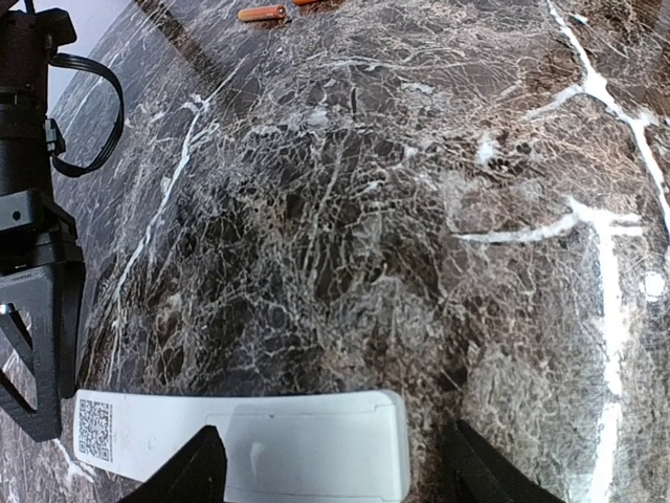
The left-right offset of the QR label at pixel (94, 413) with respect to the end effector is 10.4 centimetres left.
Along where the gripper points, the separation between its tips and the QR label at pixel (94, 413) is 2.2 centimetres.
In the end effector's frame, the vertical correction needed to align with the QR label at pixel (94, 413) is 2.7 centimetres down.
